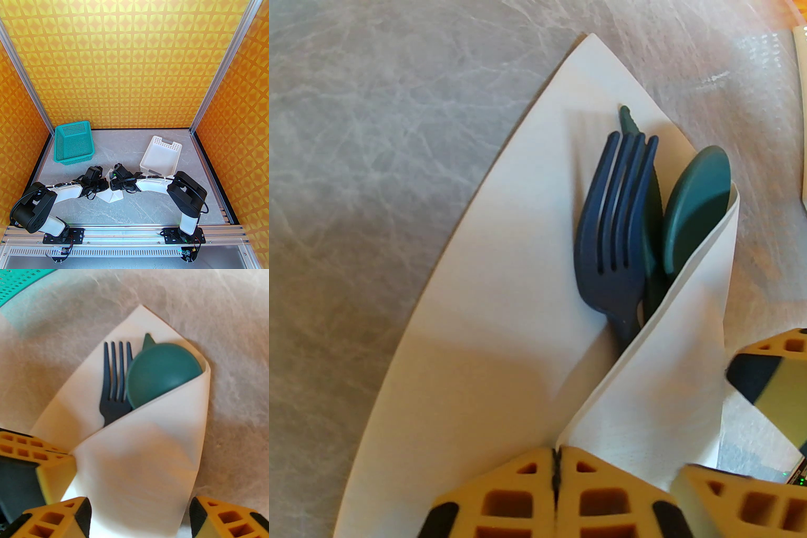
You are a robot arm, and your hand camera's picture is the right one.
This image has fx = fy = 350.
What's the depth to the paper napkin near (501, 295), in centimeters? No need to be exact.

8 centimeters

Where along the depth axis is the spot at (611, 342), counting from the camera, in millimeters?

101 millimeters

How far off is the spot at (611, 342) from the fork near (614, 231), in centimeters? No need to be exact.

3 centimeters

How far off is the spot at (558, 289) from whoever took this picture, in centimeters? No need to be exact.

9 centimeters

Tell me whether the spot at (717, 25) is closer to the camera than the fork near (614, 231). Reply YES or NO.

NO

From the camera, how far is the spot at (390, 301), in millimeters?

68 millimeters

